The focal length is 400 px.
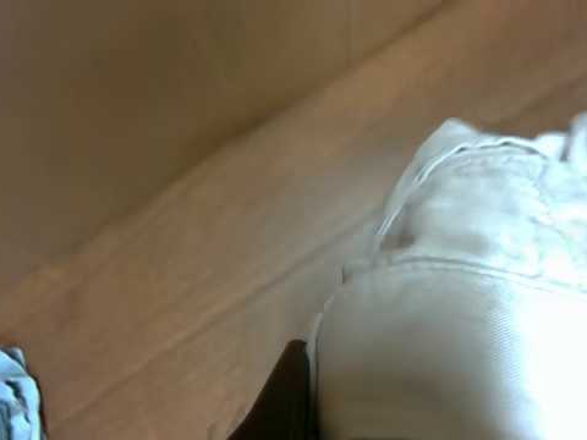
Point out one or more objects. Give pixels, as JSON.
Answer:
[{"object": "cloth", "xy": [508, 342]}]

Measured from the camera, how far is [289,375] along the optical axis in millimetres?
75

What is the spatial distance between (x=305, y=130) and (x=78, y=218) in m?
0.260

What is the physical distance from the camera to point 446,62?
0.449 metres

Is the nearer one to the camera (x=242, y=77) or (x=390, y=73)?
(x=242, y=77)

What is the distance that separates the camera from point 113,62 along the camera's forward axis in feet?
0.956

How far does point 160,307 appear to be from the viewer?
0.433 metres

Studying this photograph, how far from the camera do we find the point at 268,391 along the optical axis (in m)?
0.070

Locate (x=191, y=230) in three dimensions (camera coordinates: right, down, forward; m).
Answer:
(-0.112, 0.012, 0.452)

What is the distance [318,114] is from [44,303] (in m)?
0.373

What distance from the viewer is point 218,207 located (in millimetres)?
453

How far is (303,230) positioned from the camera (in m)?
0.427

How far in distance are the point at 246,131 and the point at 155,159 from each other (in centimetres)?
10.6

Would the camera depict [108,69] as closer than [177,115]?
Yes

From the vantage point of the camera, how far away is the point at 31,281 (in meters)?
0.470

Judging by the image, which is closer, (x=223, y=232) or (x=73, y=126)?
(x=73, y=126)

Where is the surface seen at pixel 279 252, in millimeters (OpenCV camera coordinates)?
(-14, 34, 425)

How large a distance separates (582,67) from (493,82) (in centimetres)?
9.9
